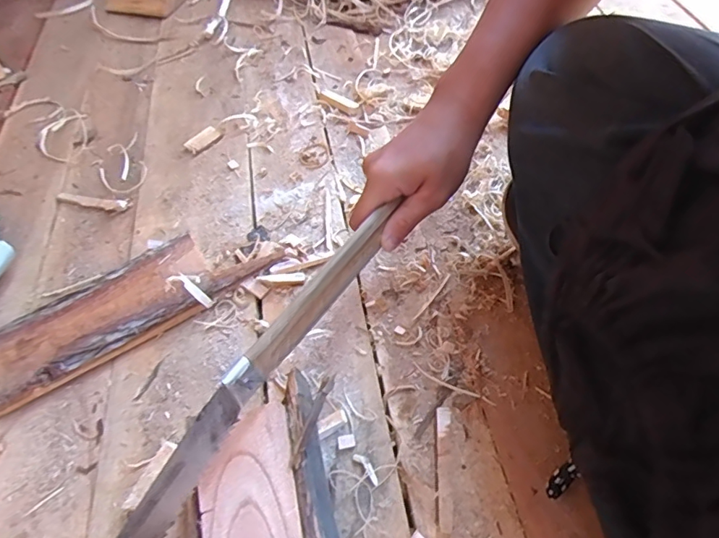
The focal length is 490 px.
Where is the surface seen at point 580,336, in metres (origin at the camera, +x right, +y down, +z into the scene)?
(0.135, 0.041, 0.295)

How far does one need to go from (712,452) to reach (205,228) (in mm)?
448

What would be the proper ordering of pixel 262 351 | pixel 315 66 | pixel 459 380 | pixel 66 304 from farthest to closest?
pixel 315 66, pixel 66 304, pixel 459 380, pixel 262 351

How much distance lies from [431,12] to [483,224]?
39.9 cm

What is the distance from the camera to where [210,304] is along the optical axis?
1.451ft

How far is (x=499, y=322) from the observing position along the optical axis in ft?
1.382

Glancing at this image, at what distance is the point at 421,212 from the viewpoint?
0.369m

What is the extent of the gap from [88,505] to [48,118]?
490mm

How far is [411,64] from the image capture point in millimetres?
633

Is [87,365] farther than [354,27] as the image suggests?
No

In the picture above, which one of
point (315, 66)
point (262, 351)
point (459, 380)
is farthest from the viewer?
point (315, 66)

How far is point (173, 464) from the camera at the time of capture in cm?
27.8

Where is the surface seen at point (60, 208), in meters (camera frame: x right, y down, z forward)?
(-0.325, -0.066, 0.549)

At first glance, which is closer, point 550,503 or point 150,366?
point 550,503

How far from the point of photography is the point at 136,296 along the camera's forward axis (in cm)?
44.4

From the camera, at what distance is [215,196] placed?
534 mm

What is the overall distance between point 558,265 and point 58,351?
0.397 metres

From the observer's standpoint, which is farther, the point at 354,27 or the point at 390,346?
the point at 354,27

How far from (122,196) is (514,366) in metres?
0.444

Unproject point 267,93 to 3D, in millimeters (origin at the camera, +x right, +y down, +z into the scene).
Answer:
(-118, -226, 627)

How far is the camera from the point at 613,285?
25.5 cm

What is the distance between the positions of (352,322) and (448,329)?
84 millimetres

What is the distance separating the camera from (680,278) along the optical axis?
9.17 inches
